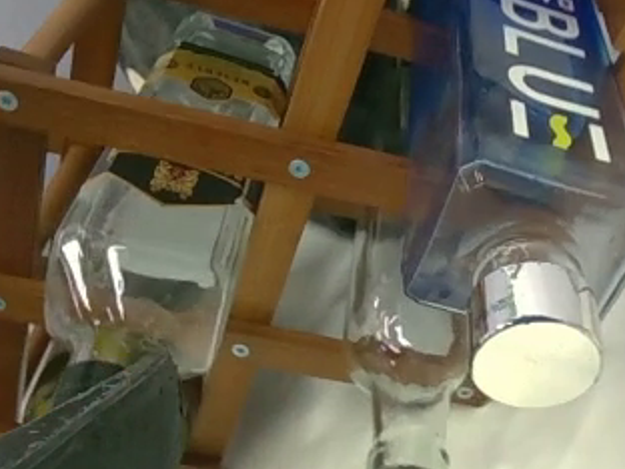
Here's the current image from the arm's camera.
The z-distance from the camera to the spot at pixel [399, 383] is 34.0 cm.
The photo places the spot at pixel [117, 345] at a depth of 30.4 cm.
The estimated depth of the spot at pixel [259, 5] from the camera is 41.7 cm.
